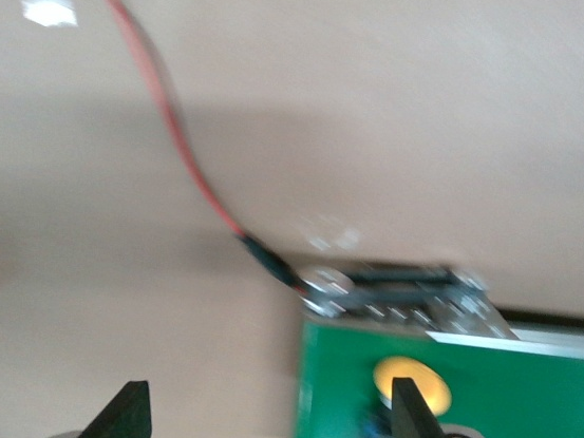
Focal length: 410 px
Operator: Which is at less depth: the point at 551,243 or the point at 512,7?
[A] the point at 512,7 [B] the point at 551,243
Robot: [A] the point at 512,7
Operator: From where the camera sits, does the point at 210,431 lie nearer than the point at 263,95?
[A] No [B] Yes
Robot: [A] No
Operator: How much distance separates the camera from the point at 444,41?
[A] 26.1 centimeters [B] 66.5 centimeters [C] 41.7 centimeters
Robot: [A] 26.1 centimeters
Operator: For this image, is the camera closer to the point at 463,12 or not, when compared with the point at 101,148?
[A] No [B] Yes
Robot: [B] Yes
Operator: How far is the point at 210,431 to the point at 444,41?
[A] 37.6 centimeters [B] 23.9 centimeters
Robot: [A] 37.6 centimeters
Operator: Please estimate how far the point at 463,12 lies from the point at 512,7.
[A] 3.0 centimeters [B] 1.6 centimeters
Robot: [A] 3.0 centimeters
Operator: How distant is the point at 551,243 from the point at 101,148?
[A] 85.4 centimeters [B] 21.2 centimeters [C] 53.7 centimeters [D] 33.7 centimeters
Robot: [D] 33.7 centimeters
